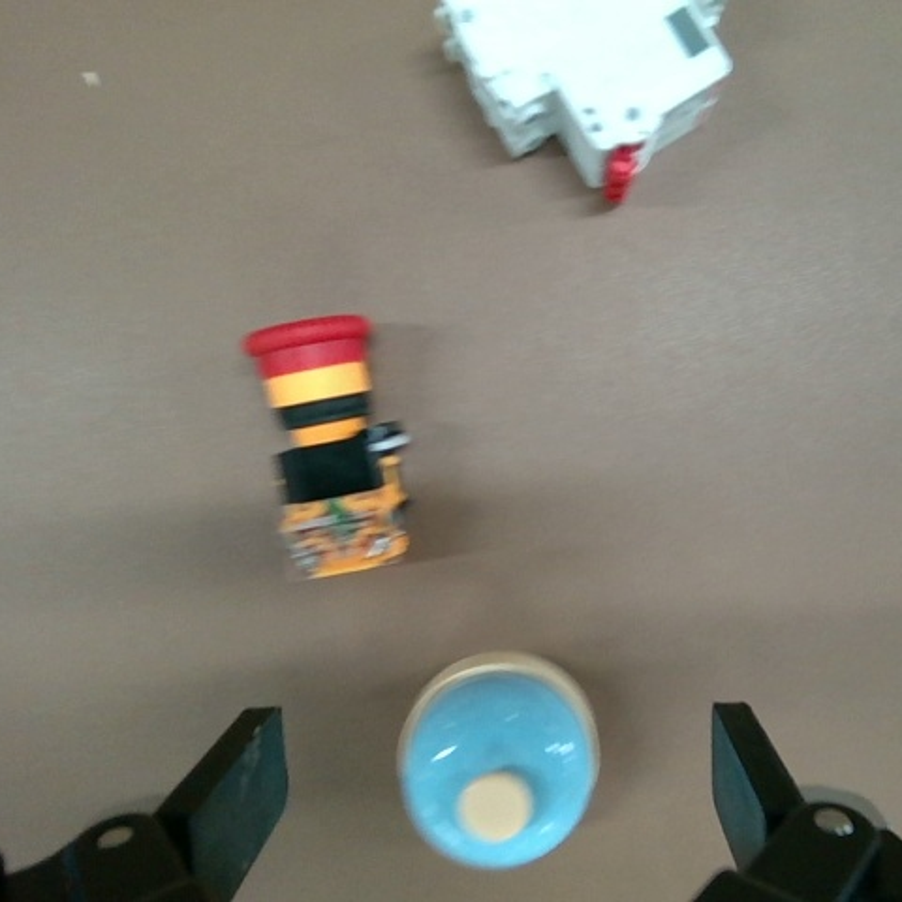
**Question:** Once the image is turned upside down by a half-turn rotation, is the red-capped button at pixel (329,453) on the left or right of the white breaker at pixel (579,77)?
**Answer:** right

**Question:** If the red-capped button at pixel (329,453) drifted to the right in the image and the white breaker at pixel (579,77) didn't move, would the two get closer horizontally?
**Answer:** yes

